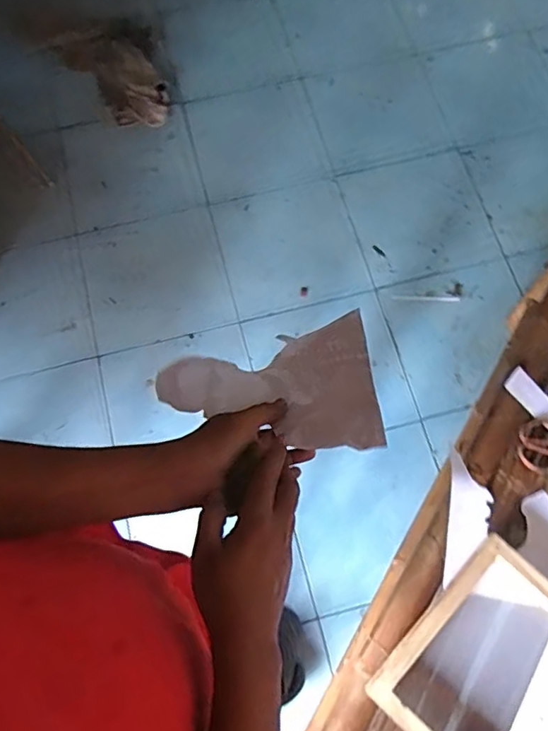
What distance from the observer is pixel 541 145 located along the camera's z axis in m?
1.788

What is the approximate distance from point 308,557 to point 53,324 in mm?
950

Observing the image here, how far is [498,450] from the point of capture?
43.32 inches

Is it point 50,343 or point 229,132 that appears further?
point 229,132

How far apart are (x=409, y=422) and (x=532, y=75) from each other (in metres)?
1.283

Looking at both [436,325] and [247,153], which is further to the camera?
[247,153]

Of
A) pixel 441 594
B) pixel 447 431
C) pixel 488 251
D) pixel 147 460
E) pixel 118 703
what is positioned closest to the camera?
pixel 118 703

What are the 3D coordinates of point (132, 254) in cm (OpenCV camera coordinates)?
(-41.6, -32.4, 167.4)

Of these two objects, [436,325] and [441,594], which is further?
[436,325]

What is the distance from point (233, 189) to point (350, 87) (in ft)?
1.850

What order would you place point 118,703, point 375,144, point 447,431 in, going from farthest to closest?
point 375,144, point 447,431, point 118,703

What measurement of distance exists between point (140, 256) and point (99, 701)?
150.3cm

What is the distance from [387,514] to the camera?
140.6 centimetres

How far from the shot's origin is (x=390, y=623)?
3.270 feet

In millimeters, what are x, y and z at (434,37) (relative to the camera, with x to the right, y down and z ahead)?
(550, -1113, 1947)

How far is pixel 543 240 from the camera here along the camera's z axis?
5.367ft

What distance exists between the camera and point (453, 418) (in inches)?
58.22

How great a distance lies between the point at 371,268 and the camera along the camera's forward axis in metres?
1.618

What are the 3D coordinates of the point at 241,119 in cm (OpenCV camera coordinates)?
(-10.2, -77.7, 180.8)

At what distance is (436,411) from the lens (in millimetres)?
1491

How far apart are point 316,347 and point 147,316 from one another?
115.7 centimetres

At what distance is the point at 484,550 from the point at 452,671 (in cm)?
21.6

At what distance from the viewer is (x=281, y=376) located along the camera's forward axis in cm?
54.4
